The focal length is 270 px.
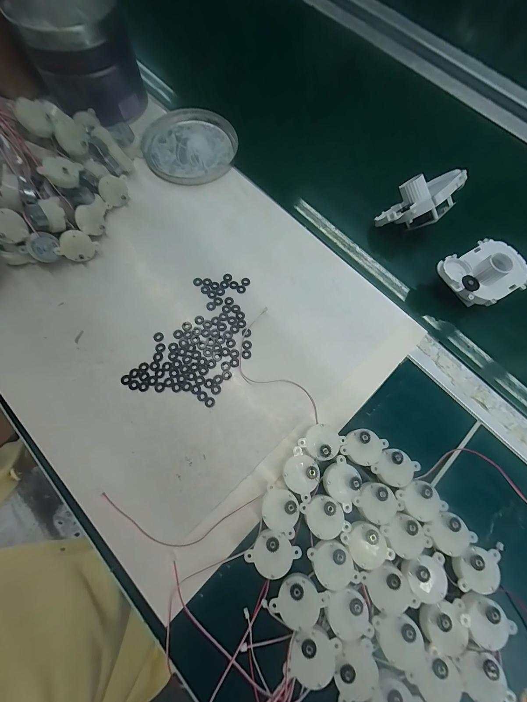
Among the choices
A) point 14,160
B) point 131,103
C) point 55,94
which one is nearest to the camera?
point 14,160

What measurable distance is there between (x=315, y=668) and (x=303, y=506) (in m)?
0.10

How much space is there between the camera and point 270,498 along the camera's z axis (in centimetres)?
23.4

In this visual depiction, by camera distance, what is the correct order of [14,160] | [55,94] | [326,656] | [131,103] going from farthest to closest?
[131,103] → [55,94] → [14,160] → [326,656]

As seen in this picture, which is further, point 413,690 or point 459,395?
point 459,395

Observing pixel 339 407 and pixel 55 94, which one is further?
pixel 55 94

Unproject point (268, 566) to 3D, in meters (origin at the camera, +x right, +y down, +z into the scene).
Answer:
(0.004, 0.174, 0.218)

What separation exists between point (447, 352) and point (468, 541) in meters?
0.18

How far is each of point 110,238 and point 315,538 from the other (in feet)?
1.30

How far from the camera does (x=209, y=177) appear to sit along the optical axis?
1.223 ft

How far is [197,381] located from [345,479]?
17.1 centimetres

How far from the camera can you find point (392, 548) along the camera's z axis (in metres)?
0.23

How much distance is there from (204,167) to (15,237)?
0.24 metres

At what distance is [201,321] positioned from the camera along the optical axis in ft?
1.01

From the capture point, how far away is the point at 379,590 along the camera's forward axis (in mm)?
218

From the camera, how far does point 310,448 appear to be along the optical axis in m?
0.25

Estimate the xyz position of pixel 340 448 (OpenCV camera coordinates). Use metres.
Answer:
(0.072, 0.091, 0.250)

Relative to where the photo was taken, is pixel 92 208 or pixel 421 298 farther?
pixel 421 298

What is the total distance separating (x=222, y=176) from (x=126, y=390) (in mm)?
314

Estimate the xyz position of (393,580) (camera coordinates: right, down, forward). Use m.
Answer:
(0.102, 0.182, 0.213)

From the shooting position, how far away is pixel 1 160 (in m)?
0.27

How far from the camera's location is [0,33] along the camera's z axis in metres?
0.29

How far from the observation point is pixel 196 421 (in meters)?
0.27
